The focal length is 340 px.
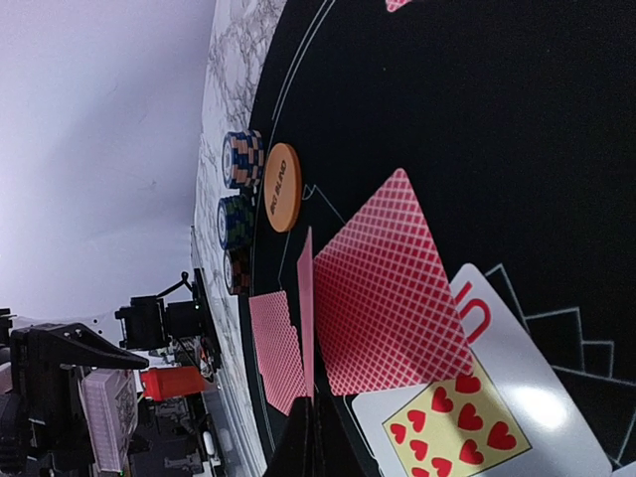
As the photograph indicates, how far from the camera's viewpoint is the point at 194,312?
54.2 cm

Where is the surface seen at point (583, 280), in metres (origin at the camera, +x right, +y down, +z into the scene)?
(0.053, 0.009, 0.051)

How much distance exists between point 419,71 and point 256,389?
27.5cm

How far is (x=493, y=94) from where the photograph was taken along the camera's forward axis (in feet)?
0.219

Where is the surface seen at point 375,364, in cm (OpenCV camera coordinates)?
(2.4, 4.6, 11.7)

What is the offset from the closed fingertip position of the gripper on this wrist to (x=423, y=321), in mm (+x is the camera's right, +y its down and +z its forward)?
(32, -27, 0)

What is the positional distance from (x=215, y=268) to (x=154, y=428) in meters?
3.456

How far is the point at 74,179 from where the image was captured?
1.778 ft

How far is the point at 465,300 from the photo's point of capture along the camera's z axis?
0.261 ft

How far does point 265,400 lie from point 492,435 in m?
0.218

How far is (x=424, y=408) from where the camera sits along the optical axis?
3.64 inches

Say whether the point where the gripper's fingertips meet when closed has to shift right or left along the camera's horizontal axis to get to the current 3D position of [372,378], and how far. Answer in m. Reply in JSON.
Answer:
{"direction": "right", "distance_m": 0.022}

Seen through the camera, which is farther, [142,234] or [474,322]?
[142,234]

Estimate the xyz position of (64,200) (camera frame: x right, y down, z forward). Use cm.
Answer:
(-48.9, -7.1, 55.8)

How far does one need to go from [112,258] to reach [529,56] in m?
0.803

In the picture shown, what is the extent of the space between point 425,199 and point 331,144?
0.191 ft

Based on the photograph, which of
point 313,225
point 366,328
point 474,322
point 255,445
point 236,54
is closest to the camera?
point 474,322

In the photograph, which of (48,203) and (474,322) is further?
(48,203)

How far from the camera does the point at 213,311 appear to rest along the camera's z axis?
19.30 inches

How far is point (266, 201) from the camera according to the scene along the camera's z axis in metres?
0.203

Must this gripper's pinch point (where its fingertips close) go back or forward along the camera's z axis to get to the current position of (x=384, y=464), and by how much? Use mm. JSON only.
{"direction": "forward", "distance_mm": 18}

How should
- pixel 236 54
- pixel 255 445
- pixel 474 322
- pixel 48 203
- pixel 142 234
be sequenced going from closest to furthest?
pixel 474 322, pixel 236 54, pixel 255 445, pixel 48 203, pixel 142 234

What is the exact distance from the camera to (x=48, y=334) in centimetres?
17.7

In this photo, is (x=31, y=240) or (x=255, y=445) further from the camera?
(x=31, y=240)

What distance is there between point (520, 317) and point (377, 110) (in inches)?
3.07

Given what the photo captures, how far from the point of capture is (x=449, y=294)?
0.085 m

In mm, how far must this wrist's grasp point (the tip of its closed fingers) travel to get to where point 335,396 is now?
59
